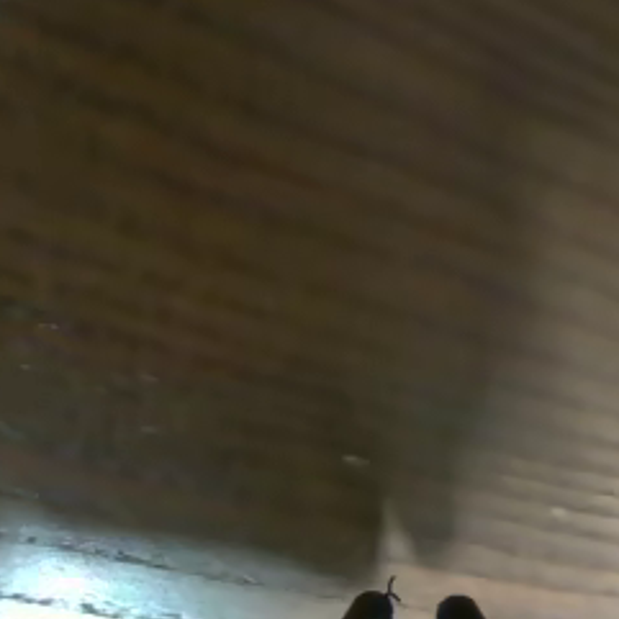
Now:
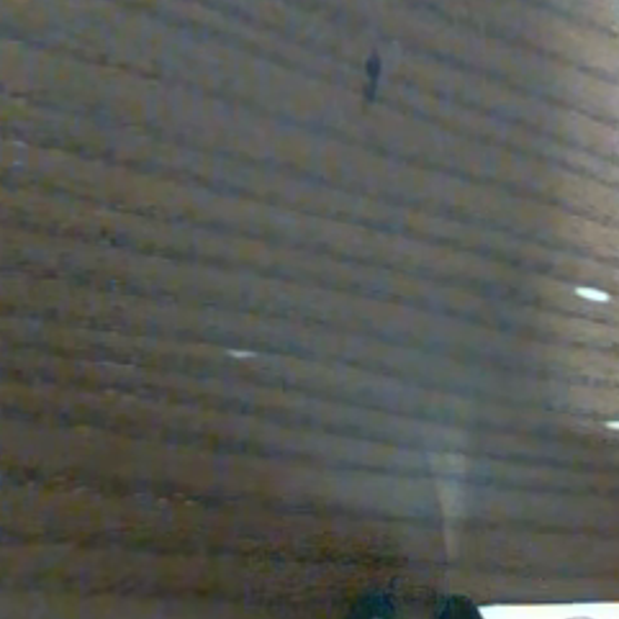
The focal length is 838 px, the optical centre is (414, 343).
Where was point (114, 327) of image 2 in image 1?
out of view
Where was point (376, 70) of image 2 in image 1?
out of view
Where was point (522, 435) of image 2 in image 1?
out of view
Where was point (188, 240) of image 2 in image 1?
out of view
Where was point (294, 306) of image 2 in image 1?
out of view
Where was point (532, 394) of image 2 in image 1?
out of view
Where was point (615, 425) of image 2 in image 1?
out of view
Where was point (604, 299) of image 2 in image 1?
out of view
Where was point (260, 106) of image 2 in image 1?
out of view
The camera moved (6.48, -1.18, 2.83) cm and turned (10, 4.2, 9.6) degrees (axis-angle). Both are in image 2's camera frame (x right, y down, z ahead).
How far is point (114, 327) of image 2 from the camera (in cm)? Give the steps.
Match in image 1: out of view, so can't triangulate
Depth ≈ 8.0 cm
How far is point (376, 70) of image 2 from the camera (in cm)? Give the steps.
Match in image 1: out of view, so can't triangulate
Depth ≈ 8.8 cm
